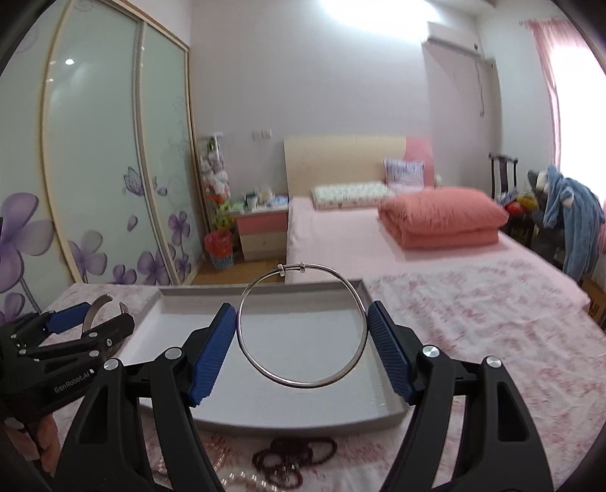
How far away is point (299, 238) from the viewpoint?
4.466 feet

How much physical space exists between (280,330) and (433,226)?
101.0 centimetres

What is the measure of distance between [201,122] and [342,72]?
1.464 meters

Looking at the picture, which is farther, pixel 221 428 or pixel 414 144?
pixel 414 144

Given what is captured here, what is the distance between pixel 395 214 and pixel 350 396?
1.190 metres

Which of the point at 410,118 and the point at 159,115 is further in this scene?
the point at 410,118

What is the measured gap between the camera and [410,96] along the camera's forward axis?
6.098 feet

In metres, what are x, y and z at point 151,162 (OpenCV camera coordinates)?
(-1.075, -0.591, 1.334)

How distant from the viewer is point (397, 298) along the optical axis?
1.069ft

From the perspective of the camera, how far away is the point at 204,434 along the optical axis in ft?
0.498

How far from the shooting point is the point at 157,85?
4.072 ft

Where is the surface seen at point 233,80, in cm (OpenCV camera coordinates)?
(-67.8, -161.2, 178.3)

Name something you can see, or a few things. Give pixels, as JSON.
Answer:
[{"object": "dark red bead bracelet", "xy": [294, 454]}, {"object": "thin silver wire bangle", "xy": [303, 384]}, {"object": "tray", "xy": [303, 424]}]

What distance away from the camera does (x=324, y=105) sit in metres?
1.923

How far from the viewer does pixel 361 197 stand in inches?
69.65

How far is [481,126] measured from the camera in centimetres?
192.4

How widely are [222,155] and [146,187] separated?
0.909 m

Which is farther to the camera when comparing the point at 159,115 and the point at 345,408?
the point at 159,115
